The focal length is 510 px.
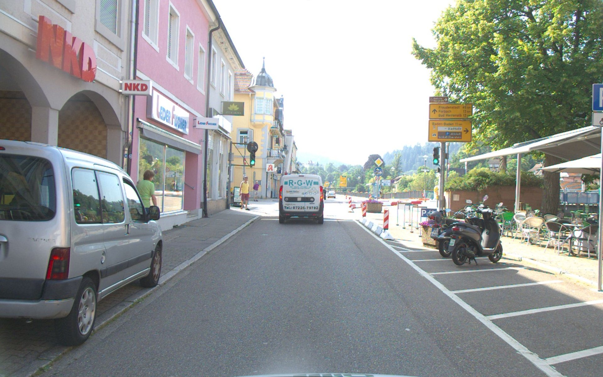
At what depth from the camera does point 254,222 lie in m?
20.2

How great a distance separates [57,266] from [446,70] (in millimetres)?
20991

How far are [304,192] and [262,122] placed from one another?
3380 cm

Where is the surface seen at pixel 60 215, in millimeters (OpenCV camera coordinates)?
(-2107, 243, 4339)

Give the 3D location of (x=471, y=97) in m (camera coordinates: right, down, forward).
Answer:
(7.94, -4.00, 24.37)

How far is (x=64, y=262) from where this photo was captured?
4318 millimetres

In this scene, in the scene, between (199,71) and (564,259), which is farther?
(199,71)

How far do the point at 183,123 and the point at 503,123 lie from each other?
14.8 meters

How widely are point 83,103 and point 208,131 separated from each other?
393 inches

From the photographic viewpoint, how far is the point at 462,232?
10.0 metres

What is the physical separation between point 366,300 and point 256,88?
154 ft

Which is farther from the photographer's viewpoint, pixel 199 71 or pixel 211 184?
pixel 211 184

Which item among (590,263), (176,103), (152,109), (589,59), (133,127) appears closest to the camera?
(590,263)

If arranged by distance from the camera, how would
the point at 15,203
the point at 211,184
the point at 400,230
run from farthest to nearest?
the point at 211,184, the point at 400,230, the point at 15,203

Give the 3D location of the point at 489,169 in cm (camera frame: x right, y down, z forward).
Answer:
(952, -79, 2642)

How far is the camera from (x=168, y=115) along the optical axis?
14.5 meters

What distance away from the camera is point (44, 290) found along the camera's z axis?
168 inches

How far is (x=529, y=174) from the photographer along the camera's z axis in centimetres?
2611

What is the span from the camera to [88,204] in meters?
4.40

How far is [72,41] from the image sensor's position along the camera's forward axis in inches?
327

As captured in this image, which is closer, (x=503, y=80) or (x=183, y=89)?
(x=183, y=89)

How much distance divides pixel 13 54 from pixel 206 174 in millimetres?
13473

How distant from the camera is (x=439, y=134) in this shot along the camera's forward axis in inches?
1043
